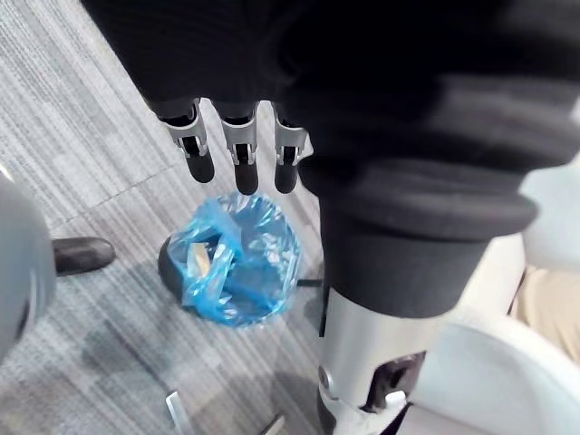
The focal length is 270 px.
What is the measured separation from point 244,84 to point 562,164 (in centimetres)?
8.0

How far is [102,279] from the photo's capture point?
52.3 centimetres

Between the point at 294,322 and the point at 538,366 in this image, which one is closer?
the point at 538,366

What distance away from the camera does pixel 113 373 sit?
522mm

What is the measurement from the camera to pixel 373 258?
0.221 feet

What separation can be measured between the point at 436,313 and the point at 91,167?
2.100ft

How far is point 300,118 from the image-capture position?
0.227 feet

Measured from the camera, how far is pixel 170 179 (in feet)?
1.996

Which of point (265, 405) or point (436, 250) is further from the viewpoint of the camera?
point (265, 405)

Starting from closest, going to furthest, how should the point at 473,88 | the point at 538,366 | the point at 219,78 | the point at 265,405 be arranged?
the point at 473,88 → the point at 219,78 → the point at 538,366 → the point at 265,405

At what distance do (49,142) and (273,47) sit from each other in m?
0.628

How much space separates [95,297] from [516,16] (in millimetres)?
649

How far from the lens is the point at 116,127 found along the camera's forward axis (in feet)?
1.819

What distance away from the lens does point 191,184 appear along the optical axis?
633 mm

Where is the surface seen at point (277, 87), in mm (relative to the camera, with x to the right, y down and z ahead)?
(-5, -35, 69)

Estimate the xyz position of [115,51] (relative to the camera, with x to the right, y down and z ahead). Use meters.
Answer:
(-0.048, -0.046, 0.072)

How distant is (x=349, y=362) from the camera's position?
8.6 cm

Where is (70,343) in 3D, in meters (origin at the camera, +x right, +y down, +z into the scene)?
(-0.406, 0.209, 0.488)

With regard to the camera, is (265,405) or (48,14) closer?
(48,14)

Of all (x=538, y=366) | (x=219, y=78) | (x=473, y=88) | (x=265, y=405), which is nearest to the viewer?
(x=473, y=88)

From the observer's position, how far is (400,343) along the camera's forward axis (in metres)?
0.080

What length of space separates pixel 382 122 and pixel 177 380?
69.1cm

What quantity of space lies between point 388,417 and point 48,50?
751mm
